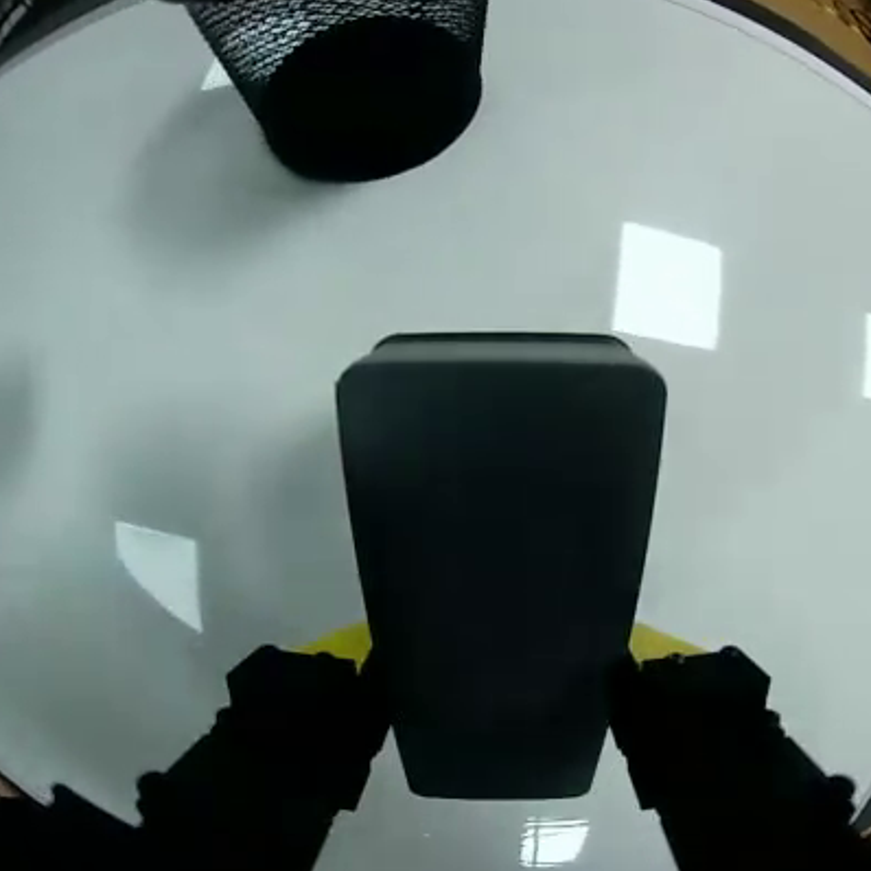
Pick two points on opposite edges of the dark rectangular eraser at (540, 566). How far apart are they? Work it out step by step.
True span ≈ 4.9 cm
Endpoints: (357, 566), (642, 566)
Apparent span = 642 − 357 = 285 px
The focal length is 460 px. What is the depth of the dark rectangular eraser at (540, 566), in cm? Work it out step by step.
Distance from the camera = focal length × true span ÷ apparent span = 460 × 4.9 ÷ 285 = 7.9 cm
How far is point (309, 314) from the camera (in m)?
0.14
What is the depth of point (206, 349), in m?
0.14
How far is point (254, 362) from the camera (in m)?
0.14
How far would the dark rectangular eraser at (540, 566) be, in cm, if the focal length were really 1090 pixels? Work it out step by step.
Distance from the camera = focal length × true span ÷ apparent span = 1090 × 4.9 ÷ 285 = 18.7 cm
